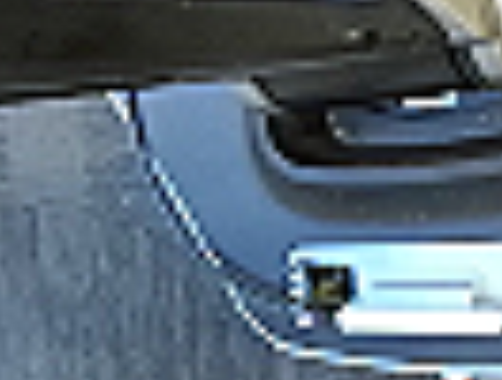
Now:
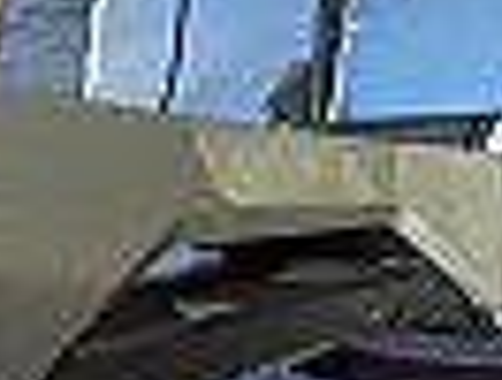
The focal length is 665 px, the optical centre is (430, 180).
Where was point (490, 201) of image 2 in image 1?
out of view
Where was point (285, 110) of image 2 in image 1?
out of view
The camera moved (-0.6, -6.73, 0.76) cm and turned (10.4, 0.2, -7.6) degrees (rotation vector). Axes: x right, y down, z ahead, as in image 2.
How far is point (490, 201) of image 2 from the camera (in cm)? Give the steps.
In image 1: out of view, so can't triangulate
Depth by eye ≈ 31.3 cm
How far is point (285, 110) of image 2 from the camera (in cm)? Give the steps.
In image 1: out of view, so can't triangulate
Depth by eye ≈ 47.1 cm
